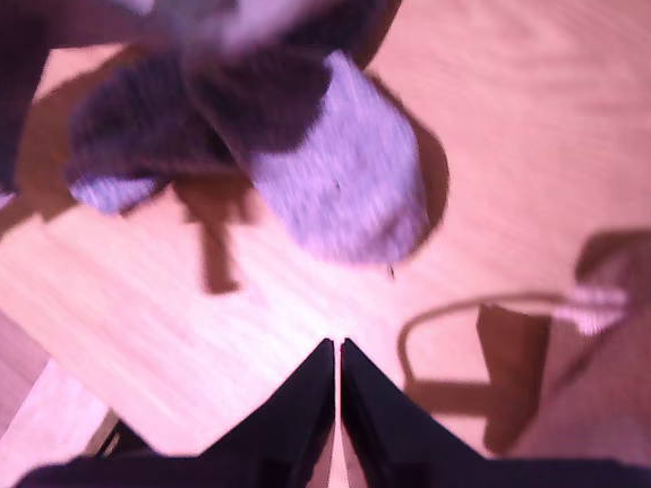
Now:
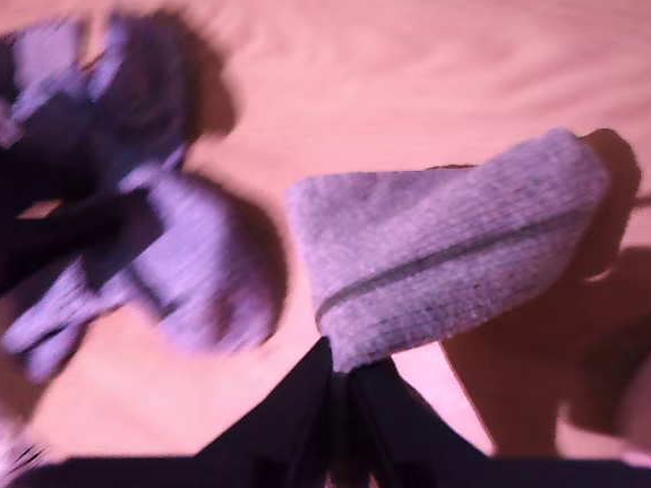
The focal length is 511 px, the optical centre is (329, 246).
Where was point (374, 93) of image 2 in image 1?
[411, 32]
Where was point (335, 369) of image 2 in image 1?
on the gripper
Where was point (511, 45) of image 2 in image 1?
[537, 31]
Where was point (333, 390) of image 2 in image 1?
on the gripper
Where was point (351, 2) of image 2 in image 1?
out of view
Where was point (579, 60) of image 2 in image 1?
[585, 60]
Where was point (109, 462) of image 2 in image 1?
on the gripper
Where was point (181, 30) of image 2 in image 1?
out of view
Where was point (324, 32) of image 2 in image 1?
out of view
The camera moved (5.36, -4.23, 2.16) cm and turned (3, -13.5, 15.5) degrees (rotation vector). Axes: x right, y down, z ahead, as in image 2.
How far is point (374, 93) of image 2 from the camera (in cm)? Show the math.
Match in image 1: (411, 32)
Lens distortion: small
With the camera's turn undone = (411, 32) rotated by (-3, 13.5, -15.5) degrees = (476, 21)
Disparity in x = 476 - 374 = 102 px
Pixels from centre = 476 - 329 = 147 px
Depth = (focal length × move right - pixels from centre × move ahead) / disparity = (511 × 5.36 - 147 × 2.16) / 102 = (2738.96 - 317.52) / 102 = 2421.44 / 102 = 23.7 cm
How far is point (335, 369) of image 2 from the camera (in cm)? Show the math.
Match in image 1: it moves with the camera, so can't triangulate
Estimated depth ≈ 11.1 cm
